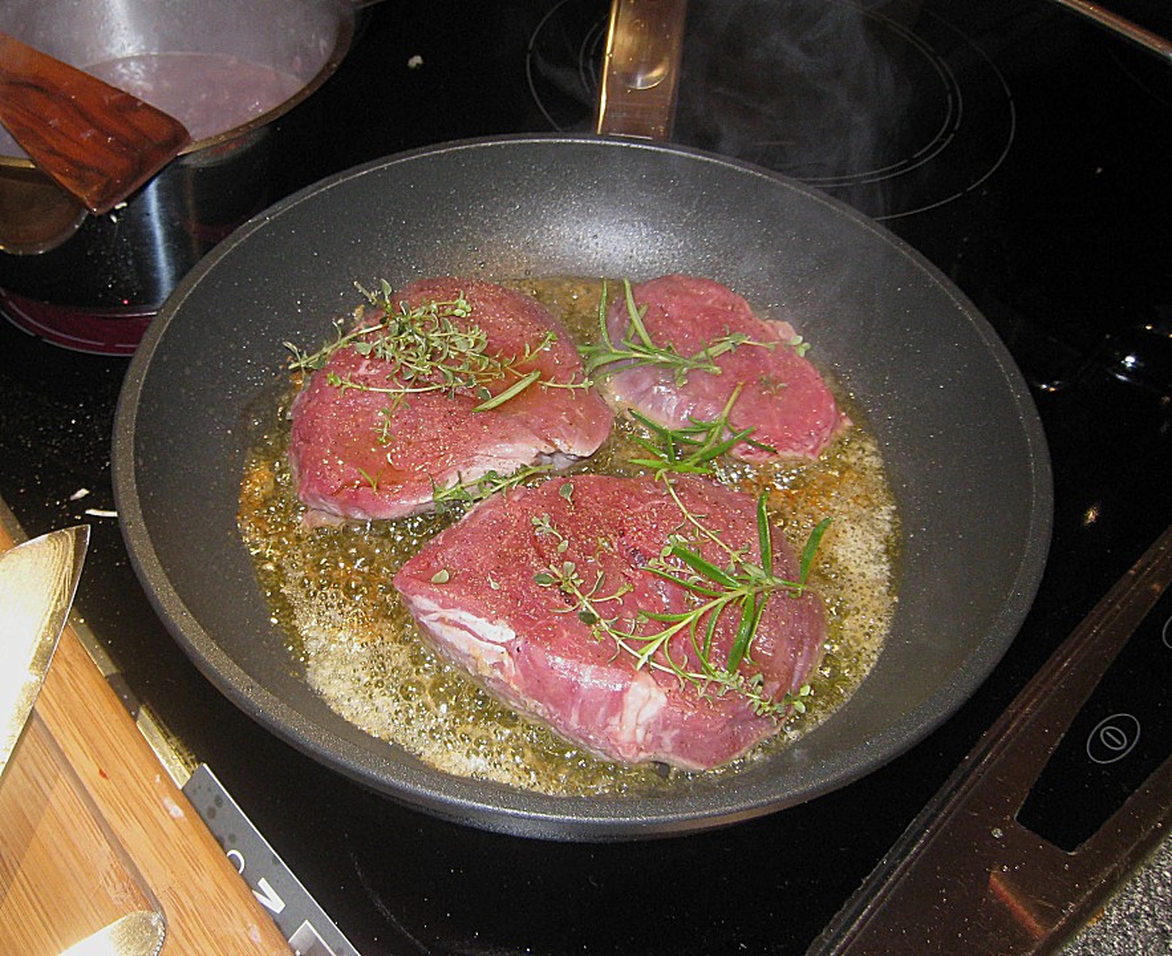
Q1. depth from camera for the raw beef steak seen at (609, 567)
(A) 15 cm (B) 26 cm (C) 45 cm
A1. (C) 45 cm

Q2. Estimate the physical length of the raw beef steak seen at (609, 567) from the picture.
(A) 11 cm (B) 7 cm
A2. (A) 11 cm

